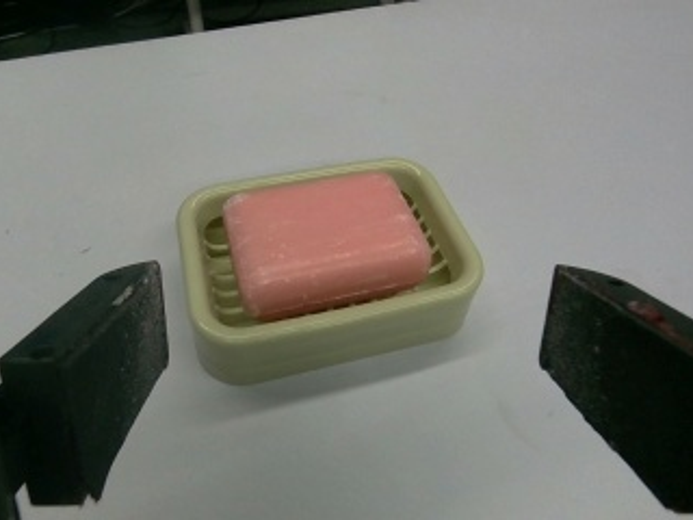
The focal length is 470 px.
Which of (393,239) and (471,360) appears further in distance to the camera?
(471,360)

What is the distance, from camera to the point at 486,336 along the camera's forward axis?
0.712ft

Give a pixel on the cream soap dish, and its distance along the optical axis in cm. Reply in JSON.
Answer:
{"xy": [332, 334], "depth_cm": 18.1}

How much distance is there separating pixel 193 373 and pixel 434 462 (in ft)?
0.333

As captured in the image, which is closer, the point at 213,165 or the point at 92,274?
the point at 92,274

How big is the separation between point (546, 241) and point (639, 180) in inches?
3.46

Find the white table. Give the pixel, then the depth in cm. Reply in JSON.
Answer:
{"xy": [605, 131], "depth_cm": 32.2}

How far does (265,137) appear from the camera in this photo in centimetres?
28.3

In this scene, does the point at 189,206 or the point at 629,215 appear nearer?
the point at 189,206

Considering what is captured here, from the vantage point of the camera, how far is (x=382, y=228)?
188mm

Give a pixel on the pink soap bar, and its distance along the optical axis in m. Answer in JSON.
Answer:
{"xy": [325, 239], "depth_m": 0.182}

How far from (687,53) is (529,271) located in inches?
11.53

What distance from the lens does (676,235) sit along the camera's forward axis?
27.0cm

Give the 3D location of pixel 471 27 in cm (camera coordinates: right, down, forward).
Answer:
(10.1, -19.0, 39.1)

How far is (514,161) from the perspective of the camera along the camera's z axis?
0.294 metres

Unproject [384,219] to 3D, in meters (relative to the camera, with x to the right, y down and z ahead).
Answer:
(0.015, -0.016, 0.191)

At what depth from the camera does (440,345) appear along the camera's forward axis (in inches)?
8.33

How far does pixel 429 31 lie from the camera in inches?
14.96

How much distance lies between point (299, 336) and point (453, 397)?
0.072 meters

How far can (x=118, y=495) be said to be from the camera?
161 mm
